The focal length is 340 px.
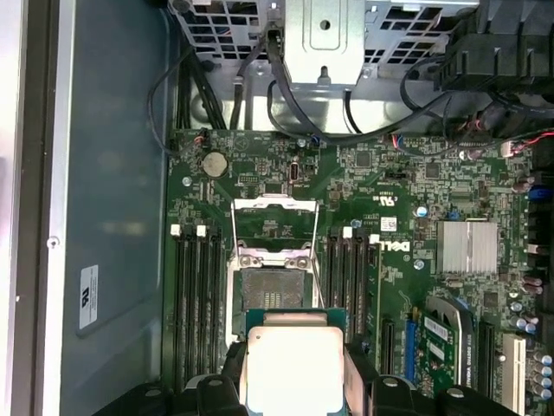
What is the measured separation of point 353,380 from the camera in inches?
5.12

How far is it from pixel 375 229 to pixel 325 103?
117 mm

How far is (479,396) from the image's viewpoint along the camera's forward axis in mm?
101

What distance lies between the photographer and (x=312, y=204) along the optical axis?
0.239 metres

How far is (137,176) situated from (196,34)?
0.385ft

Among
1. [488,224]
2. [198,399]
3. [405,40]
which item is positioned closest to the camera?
[198,399]

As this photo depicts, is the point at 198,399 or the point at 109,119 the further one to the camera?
the point at 109,119

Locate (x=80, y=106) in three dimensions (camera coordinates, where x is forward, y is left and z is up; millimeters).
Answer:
(152, 88, 48)

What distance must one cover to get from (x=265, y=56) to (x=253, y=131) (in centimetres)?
6.5

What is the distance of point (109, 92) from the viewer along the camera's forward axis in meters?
0.183

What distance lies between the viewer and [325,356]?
0.490 ft

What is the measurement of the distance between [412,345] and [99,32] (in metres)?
0.297

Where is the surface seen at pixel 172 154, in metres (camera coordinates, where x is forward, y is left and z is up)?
(0.278, 0.084, 0.047)

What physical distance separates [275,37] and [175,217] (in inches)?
6.24

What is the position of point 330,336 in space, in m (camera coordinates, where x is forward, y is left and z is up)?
(0.150, -0.024, -0.054)

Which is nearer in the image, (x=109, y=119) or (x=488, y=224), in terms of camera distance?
(x=109, y=119)

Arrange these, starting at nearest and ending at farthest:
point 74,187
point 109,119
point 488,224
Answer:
1. point 74,187
2. point 109,119
3. point 488,224

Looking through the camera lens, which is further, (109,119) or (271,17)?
(271,17)

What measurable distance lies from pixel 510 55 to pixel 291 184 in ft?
0.559

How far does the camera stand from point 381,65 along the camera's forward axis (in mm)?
296

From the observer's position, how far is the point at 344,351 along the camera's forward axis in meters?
0.147

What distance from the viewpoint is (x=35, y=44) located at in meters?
0.137

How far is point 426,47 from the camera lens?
0.262 metres
